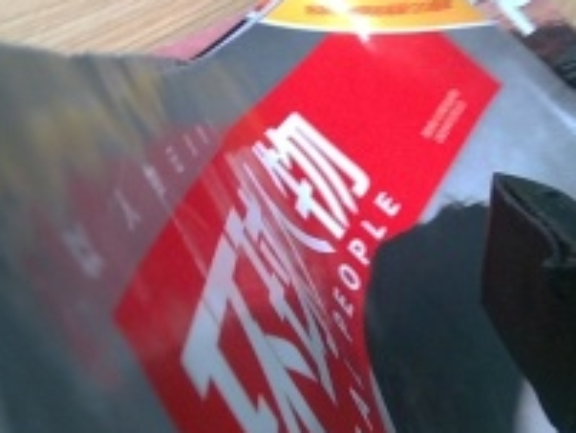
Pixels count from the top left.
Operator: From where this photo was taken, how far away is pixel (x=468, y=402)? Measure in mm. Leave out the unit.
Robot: 126
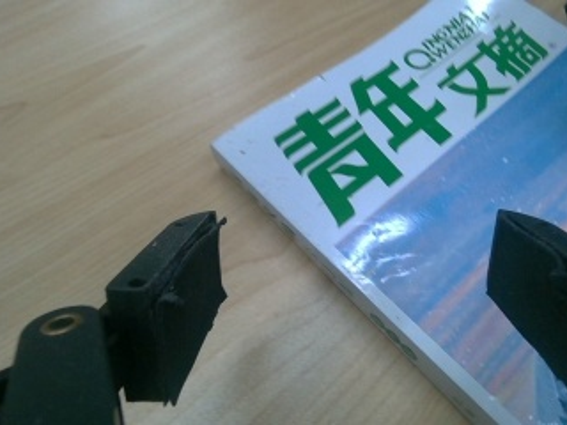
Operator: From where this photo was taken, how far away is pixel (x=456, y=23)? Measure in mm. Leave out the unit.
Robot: 202
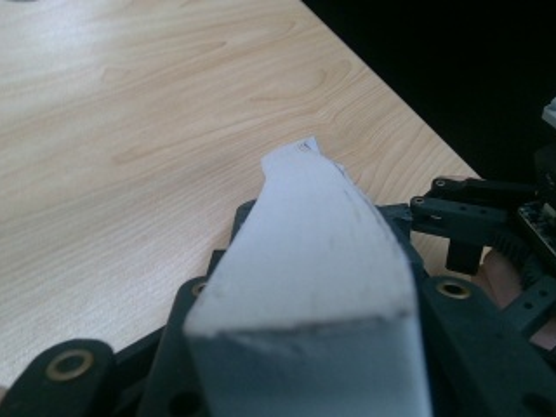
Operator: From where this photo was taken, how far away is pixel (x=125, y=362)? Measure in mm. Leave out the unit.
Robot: 67
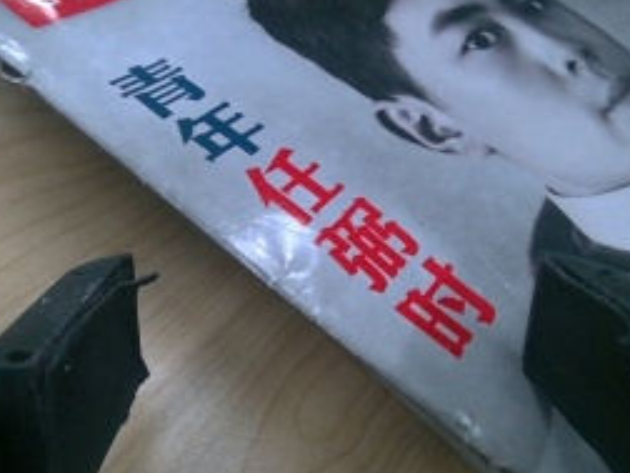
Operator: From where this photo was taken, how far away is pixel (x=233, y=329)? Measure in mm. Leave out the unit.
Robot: 135
